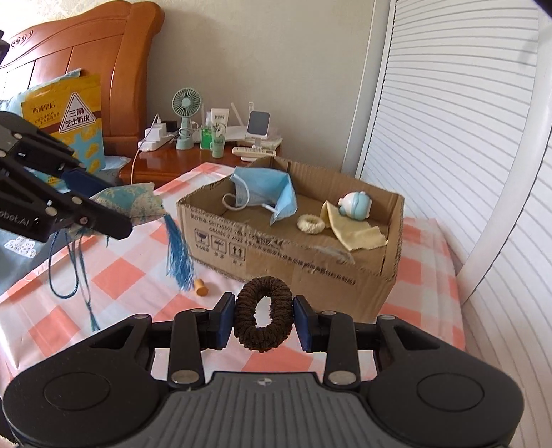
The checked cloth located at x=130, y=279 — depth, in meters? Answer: The distance between the lens and the checked cloth located at x=130, y=279 is 0.288 meters.
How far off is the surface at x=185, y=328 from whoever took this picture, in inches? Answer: Looking through the camera, the surface at x=185, y=328 is about 3.1 inches away.
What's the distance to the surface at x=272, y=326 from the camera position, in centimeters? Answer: The estimated depth of the surface at x=272, y=326 from the camera is 12.9 centimeters.
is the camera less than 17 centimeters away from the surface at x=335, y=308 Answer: No.
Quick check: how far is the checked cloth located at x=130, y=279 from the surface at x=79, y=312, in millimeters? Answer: In the real scene, the checked cloth located at x=130, y=279 and the surface at x=79, y=312 are separated by 80 millimeters, point to point.
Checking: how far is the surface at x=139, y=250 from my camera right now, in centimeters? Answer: The range from the camera to the surface at x=139, y=250 is 33.2 centimeters.
